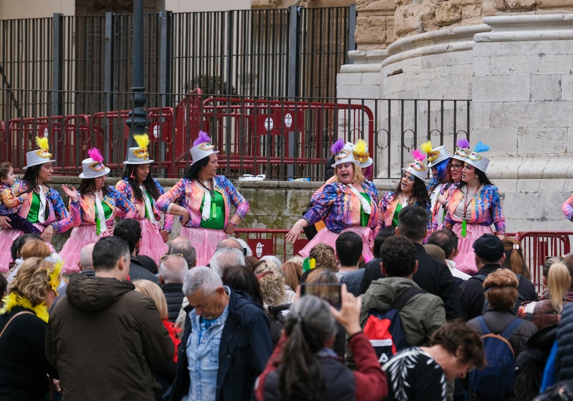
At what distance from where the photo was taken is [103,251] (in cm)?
999

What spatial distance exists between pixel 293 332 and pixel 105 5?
119ft

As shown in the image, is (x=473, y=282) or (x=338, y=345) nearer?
(x=338, y=345)

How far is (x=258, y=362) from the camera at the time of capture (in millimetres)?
9226

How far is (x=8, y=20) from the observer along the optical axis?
126 feet

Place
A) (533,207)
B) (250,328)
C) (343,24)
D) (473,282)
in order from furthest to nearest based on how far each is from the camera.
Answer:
1. (343,24)
2. (533,207)
3. (473,282)
4. (250,328)

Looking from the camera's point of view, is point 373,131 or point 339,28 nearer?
point 373,131

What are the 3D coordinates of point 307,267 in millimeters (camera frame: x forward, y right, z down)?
(14670, 176, 556)

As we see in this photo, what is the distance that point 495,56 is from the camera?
2237cm

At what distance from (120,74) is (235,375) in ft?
90.8

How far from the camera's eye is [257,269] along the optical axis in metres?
11.7

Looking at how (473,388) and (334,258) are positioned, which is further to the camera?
(334,258)

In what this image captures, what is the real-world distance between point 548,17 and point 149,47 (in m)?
15.1

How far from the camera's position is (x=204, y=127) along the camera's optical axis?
25.4 metres

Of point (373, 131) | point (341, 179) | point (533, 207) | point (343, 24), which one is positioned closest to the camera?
point (341, 179)

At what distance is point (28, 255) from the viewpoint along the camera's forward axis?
41.0 feet

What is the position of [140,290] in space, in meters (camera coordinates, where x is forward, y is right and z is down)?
(10.34, -0.85, 0.52)

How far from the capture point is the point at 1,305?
1099 cm

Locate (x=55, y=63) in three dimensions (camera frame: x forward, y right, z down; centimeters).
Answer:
(3668, -479, -283)

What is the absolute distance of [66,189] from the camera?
17.5 metres

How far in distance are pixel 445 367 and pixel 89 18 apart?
29.7 meters

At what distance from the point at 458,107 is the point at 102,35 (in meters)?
14.9

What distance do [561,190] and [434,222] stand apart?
12.1 feet
